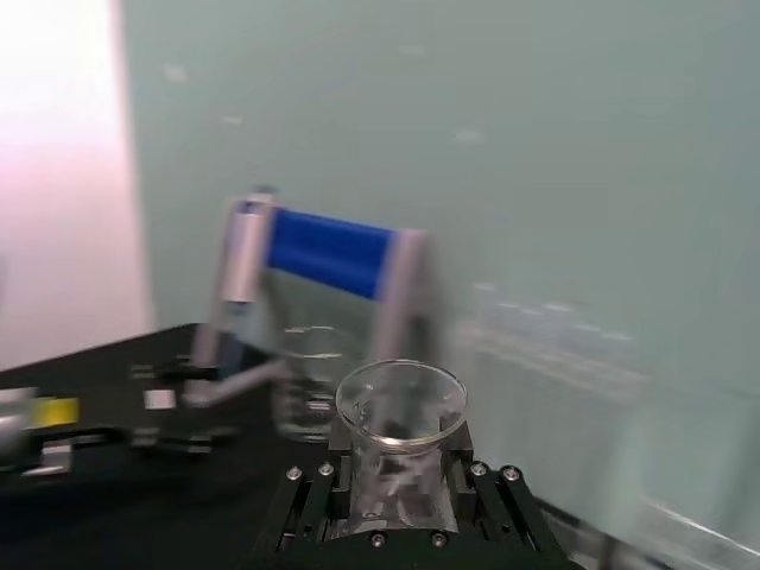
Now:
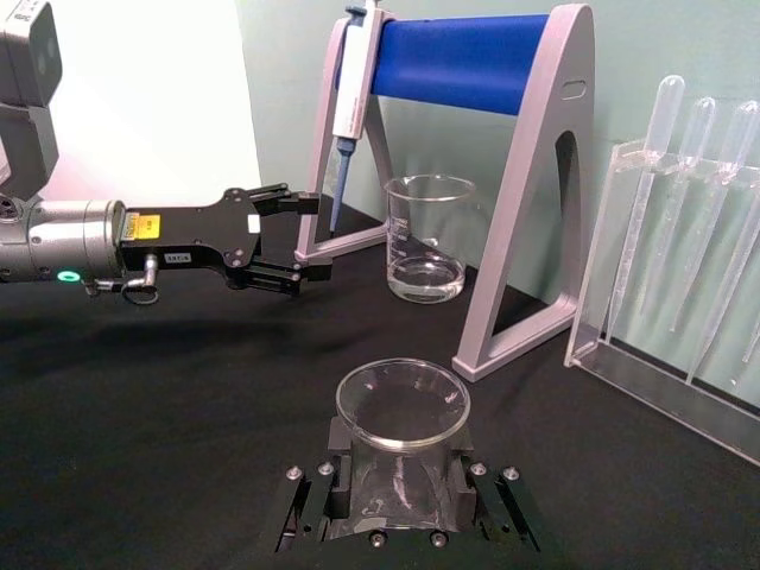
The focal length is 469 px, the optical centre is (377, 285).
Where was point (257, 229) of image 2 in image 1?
[166, 405]
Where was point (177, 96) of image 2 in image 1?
[65, 229]
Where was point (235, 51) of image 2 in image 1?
[129, 188]
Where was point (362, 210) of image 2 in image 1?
[255, 343]
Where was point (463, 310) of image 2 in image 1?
hidden
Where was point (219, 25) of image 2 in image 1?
[113, 166]
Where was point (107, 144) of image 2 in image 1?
out of view
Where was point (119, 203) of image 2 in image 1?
[28, 391]
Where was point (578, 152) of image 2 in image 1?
[430, 326]
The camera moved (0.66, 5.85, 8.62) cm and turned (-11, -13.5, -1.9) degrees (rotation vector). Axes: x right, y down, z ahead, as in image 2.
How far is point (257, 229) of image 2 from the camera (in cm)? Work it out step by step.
Same point in image 1: (166, 405)
Lens distortion: small
With the camera's turn undone = (166, 405) rotated by (11, 13.5, 1.9) degrees = (290, 302)
Shift in y = 302 − 229 = 73 px
Pixels from centre = 302 − 285 = 17 px
Depth = (focal length × move down − pixels from centre × move ahead) / shift = (469 × 5.85 − 17 × 8.62) / 73 = (2743.65 − 146.54) / 73 = 2597.11 / 73 = 35.6 cm
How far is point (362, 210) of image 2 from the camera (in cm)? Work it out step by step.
Same point in image 1: (255, 343)
Lens distortion: small
With the camera's turn undone = (255, 343) rotated by (11, 13.5, 1.9) degrees = (368, 250)
Shift in y = 250 − 210 = 40 px
Pixels from centre = 250 − 285 = -35 px
Depth = (focal length × move down − pixels from centre × move ahead) / shift = (469 × 5.85 − (-35) × 8.62) / 40 = (2743.65 − (-301.7)) / 40 = 3045.35 / 40 = 76.1 cm
